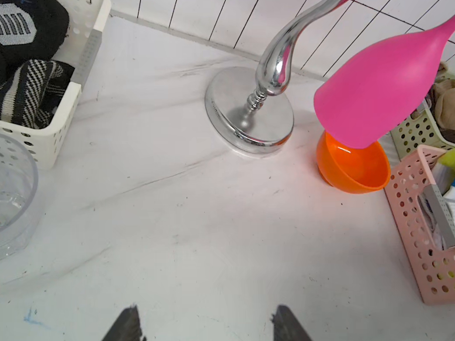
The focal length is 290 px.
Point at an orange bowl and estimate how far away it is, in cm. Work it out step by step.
Position in the image: (369, 170)
Edges: (316, 158), (390, 172)
Apparent size = √((390 - 316)² + (172 - 158)²) = 75 px
Real size ≈ 11.3 cm
Depth = focal length · real size / apparent size = 290 · 11.3 / 75 = 43.7 cm
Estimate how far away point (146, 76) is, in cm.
43.1
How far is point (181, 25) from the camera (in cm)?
53.8
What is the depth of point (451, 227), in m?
0.375
